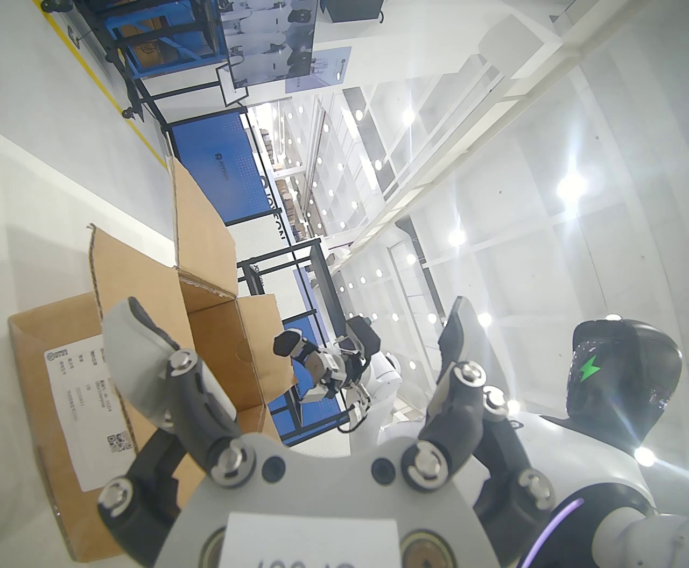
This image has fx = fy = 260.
| the box seen at [210, 253] depth (from camera) (meters) | 0.3 |
| closer one (pixel [552, 127], pixel [508, 296]) | pixel [552, 127] |
| closer: pixel [537, 86] or pixel [99, 106] | pixel [99, 106] |
| lens-to-pixel [557, 171] distance (meters) | 3.9 |
| distance from camera to pixel [524, 396] (meters) | 5.0 |
